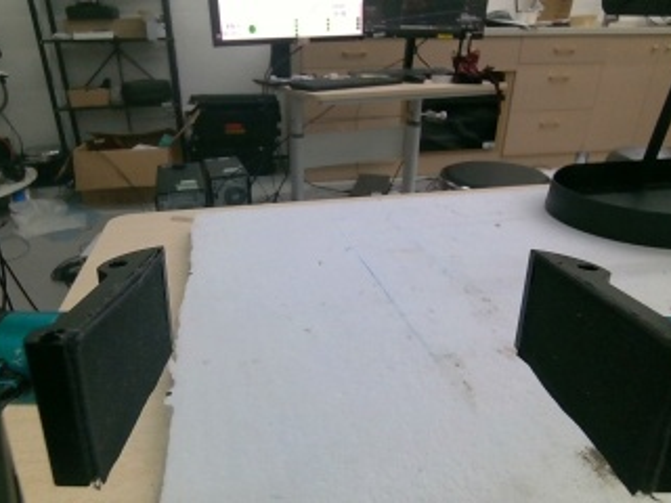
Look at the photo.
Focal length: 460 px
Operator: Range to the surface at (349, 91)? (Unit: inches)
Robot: about 62.7 inches
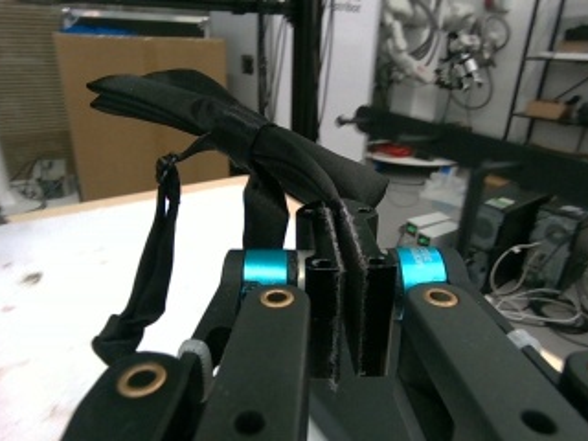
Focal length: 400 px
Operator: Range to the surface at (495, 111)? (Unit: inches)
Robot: about 117.8 inches
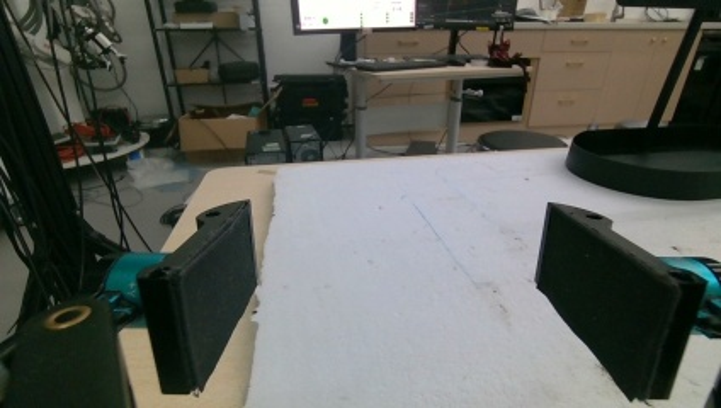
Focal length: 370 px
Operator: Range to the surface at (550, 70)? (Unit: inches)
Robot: about 103.9 inches
